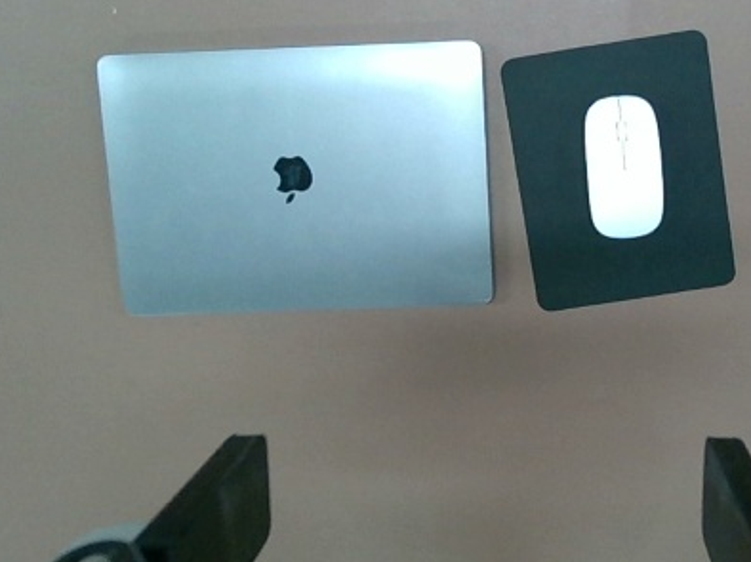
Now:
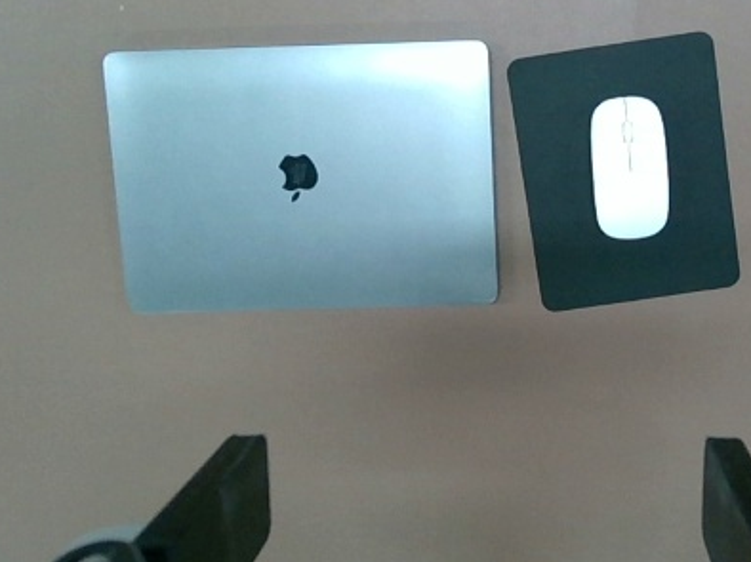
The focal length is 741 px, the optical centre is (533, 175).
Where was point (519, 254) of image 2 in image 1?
[514, 254]
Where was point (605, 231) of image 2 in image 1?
[599, 230]
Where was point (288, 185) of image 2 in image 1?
[283, 187]
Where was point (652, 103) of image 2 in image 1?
[646, 102]
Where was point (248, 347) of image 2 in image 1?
[244, 349]
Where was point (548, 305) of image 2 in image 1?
[543, 305]
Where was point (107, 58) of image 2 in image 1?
[101, 61]
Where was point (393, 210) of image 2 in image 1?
[388, 211]
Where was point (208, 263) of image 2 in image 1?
[204, 266]
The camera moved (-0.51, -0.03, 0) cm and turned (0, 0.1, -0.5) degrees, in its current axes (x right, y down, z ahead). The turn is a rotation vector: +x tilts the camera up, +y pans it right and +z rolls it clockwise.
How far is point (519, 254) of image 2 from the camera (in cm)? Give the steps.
In image 1: (514, 254)
Lens distortion: small
With the camera's turn undone = (514, 254) rotated by (0, -0.1, 0.5) degrees = (512, 254)
Shift in x = 512 - 519 = -7 px, too small to triangulate
Depth ≈ 60.4 cm
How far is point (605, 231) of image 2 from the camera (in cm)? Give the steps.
In image 1: (599, 230)
Lens distortion: small
With the camera's turn undone = (599, 230) rotated by (0, -0.1, 0.5) degrees = (597, 231)
Shift in x = 597 - 605 = -8 px, too small to triangulate
Depth ≈ 60.1 cm
